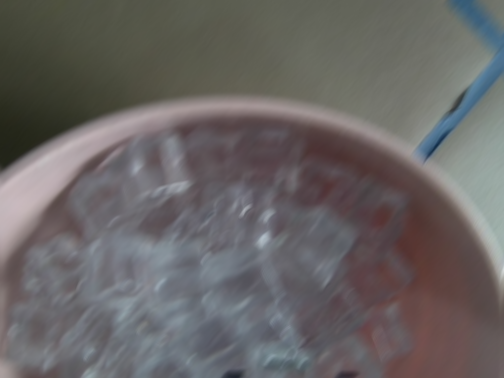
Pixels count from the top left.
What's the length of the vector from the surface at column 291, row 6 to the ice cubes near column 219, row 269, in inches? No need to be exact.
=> Roughly 5 in.
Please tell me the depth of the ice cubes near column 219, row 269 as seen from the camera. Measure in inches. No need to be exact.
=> Roughly 6 in.
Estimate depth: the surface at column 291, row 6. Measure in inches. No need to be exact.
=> Roughly 8 in.
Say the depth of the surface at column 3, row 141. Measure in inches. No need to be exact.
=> Roughly 8 in.
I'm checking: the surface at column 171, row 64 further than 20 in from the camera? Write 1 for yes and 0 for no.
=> 0
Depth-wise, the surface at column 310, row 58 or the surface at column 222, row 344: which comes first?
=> The surface at column 222, row 344.
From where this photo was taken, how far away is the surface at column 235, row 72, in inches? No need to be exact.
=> Roughly 8 in.
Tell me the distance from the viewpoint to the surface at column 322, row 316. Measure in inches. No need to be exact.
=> Roughly 7 in.
